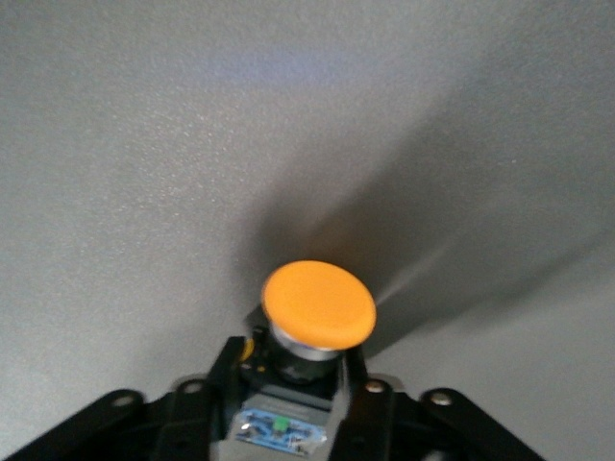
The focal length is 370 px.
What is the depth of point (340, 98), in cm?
11.5
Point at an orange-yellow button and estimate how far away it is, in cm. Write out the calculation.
Location: (314, 300)
Edge pixels: (272, 273), (367, 336)
Size in the image = sqrt((367 - 272)**2 + (336 - 273)**2) = 114 px
Physical size ~ 3.9 cm
Depth = focal length * physical size / size in the image = 370 * 3.9 / 114 = 12.7 cm
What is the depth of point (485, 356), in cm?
15.8
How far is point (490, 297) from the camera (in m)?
0.144
